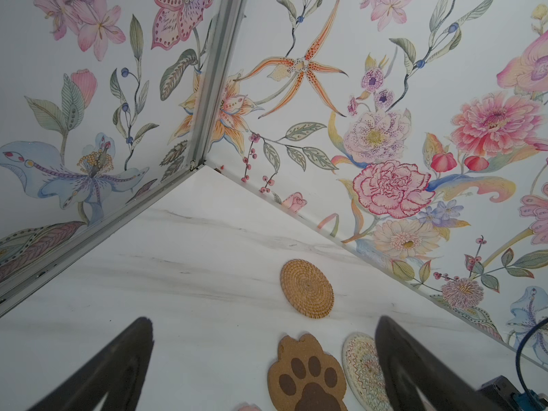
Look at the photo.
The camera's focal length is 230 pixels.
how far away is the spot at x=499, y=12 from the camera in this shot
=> 35.7 centimeters
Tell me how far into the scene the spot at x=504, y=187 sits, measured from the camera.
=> 46.5 centimeters
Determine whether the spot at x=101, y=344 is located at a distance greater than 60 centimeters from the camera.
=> no
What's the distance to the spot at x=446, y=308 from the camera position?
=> 60.5 centimeters
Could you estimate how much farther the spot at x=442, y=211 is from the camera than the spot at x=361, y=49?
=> 9.5 centimeters
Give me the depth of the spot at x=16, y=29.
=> 18.7 centimeters
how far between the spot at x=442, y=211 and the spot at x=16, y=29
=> 69.0 centimeters
